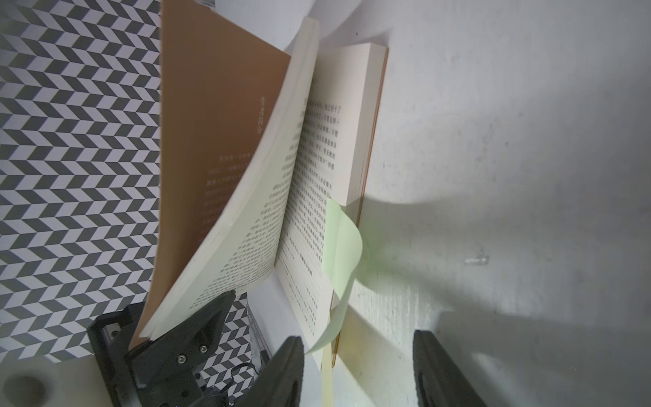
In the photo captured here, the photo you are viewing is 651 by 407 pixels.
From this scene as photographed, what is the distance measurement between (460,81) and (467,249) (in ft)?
0.172

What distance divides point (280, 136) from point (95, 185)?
0.576 m

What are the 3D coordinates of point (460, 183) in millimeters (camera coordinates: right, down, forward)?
(44, -8, 78)

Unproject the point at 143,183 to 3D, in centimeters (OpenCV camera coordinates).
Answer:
(-41.4, -5.1, 49.6)

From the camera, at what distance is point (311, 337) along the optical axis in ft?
0.635

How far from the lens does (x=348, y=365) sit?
156 mm

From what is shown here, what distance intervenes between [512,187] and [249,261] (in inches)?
6.32

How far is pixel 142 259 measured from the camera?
507 mm

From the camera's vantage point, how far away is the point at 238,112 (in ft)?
0.392

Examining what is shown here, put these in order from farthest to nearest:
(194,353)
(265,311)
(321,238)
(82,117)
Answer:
(82,117)
(265,311)
(194,353)
(321,238)

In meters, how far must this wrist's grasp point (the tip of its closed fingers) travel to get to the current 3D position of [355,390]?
0.084

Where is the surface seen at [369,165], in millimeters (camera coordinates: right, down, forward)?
(18, -21, 114)

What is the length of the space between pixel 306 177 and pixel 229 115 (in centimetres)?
6.4

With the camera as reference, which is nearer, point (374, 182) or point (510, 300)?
point (510, 300)

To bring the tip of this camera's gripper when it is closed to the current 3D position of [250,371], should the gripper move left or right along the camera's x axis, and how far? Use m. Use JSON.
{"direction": "left", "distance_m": 0.032}

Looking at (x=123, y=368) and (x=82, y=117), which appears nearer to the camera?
(x=123, y=368)

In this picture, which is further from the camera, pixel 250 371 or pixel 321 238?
pixel 321 238

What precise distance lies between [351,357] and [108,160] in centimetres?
59.3

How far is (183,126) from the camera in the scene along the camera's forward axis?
0.332ft

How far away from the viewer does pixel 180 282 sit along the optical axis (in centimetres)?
12.3

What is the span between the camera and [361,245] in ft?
0.405

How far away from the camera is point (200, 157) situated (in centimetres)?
11.4

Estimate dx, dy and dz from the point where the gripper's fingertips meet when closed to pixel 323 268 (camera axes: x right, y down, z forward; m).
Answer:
(-0.007, -0.011, 0.066)

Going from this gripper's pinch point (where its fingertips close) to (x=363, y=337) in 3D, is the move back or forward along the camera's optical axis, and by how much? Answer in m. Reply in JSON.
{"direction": "forward", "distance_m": 0.042}

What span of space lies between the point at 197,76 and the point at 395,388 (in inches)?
6.57

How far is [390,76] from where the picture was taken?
9.8cm

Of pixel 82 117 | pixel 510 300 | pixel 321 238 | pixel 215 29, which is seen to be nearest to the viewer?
pixel 510 300
